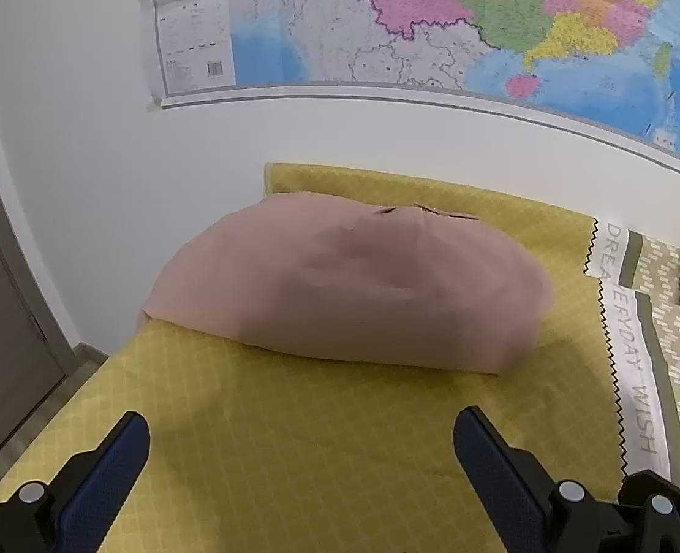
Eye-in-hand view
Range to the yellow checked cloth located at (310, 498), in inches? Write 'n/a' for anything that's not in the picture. Around 6.8 inches
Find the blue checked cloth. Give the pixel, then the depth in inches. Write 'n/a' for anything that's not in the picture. n/a
